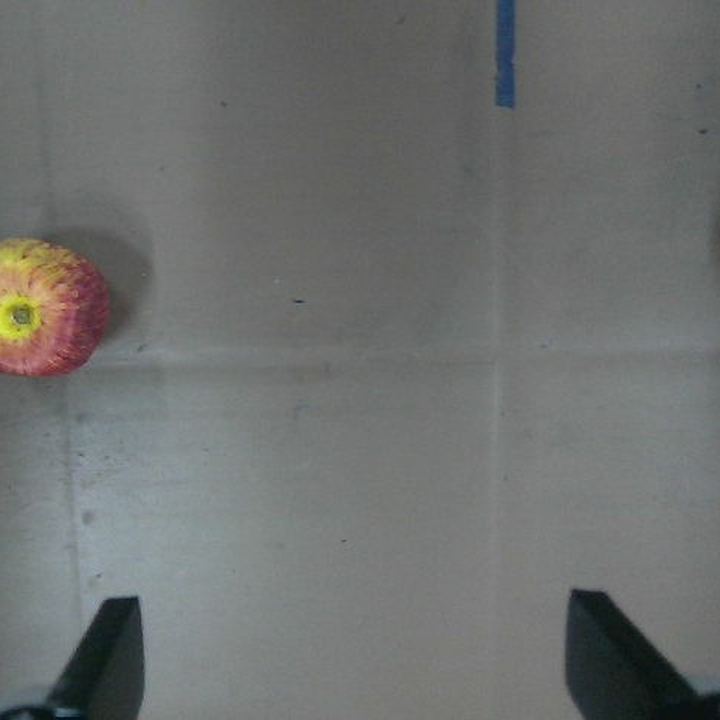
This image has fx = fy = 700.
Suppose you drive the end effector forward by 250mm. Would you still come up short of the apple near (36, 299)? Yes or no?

no

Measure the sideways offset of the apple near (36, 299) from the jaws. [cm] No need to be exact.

My estimate is 14cm to the left.

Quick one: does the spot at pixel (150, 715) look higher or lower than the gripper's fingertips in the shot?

In the shot, the spot at pixel (150, 715) appears lower than the gripper's fingertips.

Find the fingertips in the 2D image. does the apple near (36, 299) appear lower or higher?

The apple near (36, 299) is higher in the 2D image.

